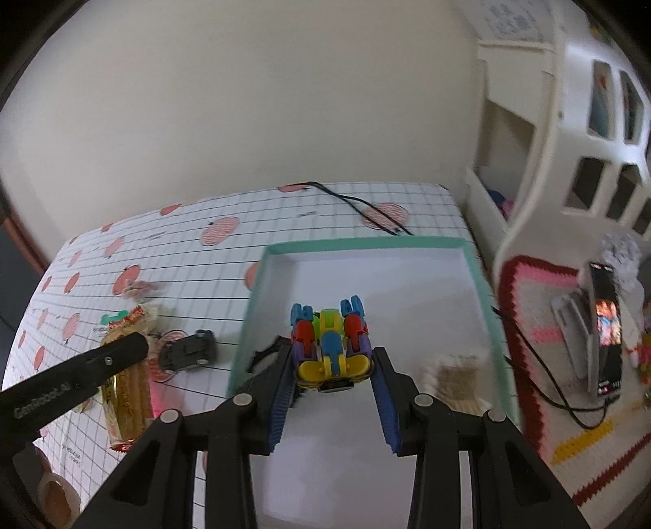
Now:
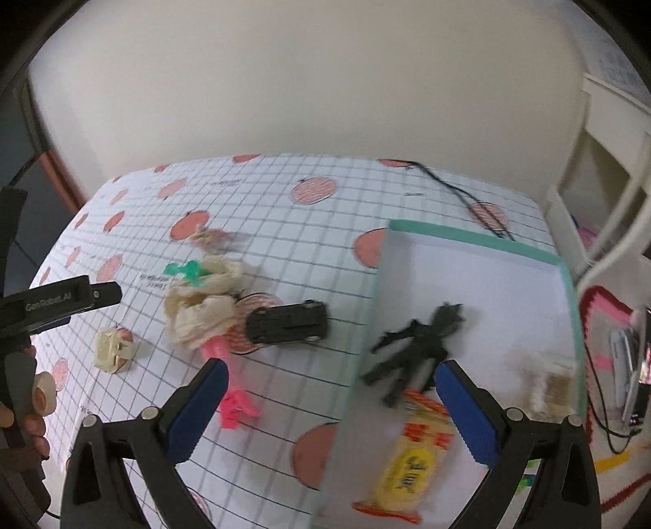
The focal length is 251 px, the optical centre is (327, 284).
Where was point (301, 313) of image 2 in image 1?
[193, 342]
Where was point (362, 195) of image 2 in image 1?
[258, 226]
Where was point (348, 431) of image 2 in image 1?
hidden
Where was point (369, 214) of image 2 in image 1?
[262, 243]
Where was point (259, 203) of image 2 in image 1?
[177, 251]
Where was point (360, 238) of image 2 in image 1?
[251, 268]
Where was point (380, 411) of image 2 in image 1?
hidden
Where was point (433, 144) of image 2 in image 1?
[331, 159]
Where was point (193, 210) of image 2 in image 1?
[129, 265]
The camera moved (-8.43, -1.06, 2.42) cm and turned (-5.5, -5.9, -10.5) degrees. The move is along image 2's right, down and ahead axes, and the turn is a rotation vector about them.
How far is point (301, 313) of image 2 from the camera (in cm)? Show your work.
Match in image 1: (193, 342)
Lens distortion: too large to triangulate
Depth ≈ 18.6 cm
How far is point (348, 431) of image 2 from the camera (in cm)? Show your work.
Match in image 1: hidden, so can't triangulate
Depth ≈ 14.7 cm
